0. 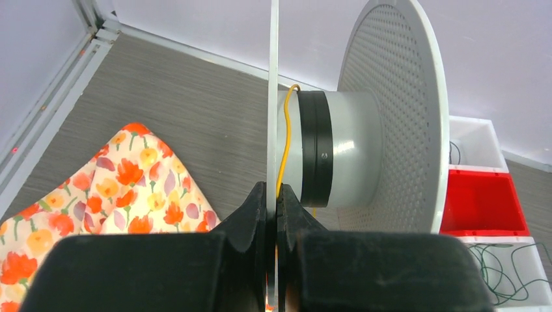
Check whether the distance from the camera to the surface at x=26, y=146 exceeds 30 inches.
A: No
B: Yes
A: No
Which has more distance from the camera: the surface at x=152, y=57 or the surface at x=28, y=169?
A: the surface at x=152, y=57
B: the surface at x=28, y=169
A: the surface at x=152, y=57
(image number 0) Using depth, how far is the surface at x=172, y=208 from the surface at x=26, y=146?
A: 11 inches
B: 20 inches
A: 11 inches
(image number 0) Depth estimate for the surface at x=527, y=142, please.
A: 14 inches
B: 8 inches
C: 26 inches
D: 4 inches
C: 26 inches
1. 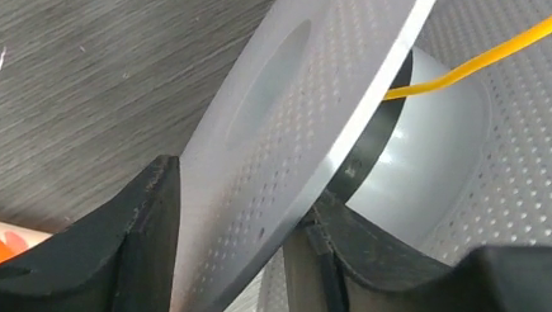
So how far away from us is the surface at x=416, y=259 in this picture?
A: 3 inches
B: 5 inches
A: 3 inches
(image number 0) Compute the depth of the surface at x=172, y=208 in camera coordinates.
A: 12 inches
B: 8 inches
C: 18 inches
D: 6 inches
C: 18 inches
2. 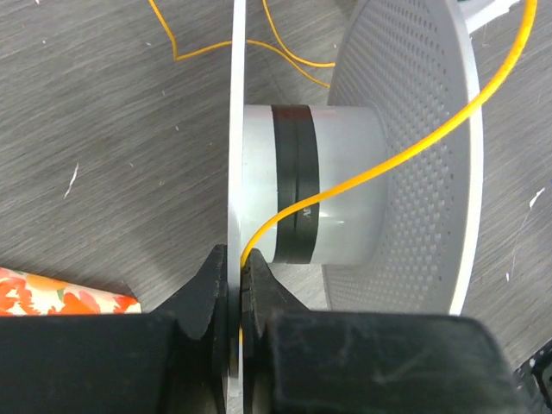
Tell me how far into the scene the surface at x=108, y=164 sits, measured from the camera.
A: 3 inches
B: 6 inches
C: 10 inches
C: 10 inches
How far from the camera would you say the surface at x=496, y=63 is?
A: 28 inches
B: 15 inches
B: 15 inches
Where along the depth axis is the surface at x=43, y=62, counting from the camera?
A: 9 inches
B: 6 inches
A: 9 inches
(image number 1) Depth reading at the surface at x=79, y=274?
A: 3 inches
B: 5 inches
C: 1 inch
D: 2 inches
A: 3 inches
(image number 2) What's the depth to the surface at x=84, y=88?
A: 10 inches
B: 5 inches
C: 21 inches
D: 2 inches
A: 10 inches
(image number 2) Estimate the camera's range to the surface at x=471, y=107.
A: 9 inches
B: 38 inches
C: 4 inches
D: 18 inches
C: 4 inches
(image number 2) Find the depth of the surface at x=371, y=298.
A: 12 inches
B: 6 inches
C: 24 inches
B: 6 inches
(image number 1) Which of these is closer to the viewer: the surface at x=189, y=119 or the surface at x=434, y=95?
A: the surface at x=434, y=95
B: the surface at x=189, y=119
A: the surface at x=434, y=95
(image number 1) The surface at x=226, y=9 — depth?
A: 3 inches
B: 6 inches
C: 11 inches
C: 11 inches
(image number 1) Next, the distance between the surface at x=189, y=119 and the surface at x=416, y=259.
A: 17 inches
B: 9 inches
B: 9 inches
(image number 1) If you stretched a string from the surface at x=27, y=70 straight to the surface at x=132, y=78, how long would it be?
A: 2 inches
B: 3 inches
A: 2 inches
